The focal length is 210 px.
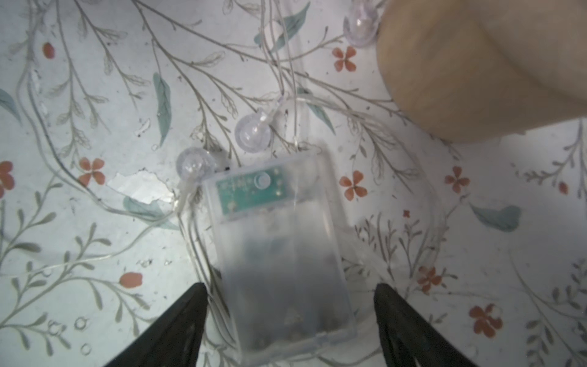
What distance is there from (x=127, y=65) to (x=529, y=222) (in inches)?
8.83

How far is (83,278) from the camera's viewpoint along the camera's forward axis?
0.101 metres

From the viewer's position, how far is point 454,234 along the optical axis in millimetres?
107

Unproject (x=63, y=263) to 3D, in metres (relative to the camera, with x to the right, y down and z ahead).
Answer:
(-0.113, 0.039, 0.101)

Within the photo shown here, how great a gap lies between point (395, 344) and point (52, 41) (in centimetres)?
20.9

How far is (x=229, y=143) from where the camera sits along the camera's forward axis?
10.6cm

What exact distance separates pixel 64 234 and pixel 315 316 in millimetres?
131

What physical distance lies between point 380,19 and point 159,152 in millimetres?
134

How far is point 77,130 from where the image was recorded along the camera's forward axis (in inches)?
4.09

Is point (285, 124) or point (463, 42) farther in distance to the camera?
point (285, 124)

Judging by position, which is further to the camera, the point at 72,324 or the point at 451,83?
the point at 72,324

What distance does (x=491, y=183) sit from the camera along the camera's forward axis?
0.109m

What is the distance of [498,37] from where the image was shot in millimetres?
60

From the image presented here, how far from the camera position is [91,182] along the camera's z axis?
0.338ft

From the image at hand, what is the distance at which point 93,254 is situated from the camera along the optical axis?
102mm

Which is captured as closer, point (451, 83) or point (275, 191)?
point (451, 83)

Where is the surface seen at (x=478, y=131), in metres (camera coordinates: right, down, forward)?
(0.085, -0.020, 0.092)

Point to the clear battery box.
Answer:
[279,247]
